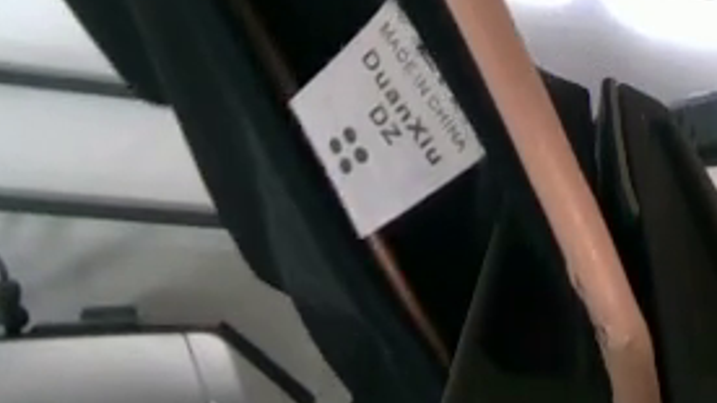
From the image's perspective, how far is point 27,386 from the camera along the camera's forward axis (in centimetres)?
81.6

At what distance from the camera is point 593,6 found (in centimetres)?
111.9

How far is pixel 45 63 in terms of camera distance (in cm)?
103.5

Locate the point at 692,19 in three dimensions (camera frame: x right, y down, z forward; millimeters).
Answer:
(481, -264, 1143)

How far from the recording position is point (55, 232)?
1.04 metres

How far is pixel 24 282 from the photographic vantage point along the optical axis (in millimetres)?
1033

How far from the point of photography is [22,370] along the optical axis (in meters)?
0.81

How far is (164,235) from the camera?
105.6 centimetres

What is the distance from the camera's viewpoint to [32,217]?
1.03 m

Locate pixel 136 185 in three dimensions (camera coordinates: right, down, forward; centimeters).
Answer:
(-25.4, -2.2, 105.3)

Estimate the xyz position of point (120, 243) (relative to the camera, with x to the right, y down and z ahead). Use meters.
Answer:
(-0.267, 0.044, 1.047)

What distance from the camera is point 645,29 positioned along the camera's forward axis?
113.2 cm
